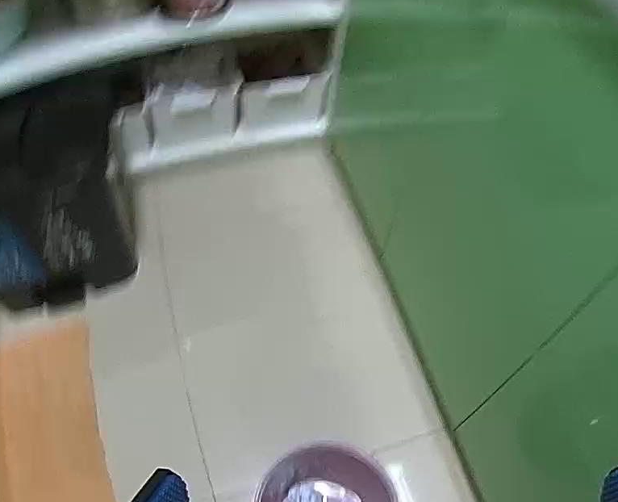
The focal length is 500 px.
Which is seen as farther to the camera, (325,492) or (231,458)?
(231,458)

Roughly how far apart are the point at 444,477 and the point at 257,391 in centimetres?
39.5

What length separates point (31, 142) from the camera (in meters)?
0.812

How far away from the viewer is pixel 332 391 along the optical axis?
0.936 metres

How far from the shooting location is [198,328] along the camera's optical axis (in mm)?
1010

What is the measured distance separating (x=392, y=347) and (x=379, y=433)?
0.187m

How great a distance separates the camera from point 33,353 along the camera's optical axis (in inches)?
37.84

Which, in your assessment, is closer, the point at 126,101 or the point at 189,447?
the point at 189,447

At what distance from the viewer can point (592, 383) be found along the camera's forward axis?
451 millimetres

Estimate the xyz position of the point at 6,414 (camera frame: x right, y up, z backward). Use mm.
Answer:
(-658, -306, -875)

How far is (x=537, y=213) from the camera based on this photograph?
505 mm

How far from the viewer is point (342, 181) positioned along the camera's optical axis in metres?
1.259

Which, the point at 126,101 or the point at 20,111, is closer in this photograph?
the point at 20,111

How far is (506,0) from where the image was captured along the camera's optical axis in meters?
0.468

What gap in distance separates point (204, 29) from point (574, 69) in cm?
76.2

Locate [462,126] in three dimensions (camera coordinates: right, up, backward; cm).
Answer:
(19.8, 17.1, -62.8)

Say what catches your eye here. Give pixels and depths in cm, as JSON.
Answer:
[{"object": "blue label", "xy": [2, 254], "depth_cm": 84.6}, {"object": "orange mat", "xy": [41, 433], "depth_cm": 85.8}]

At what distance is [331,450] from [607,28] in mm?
664
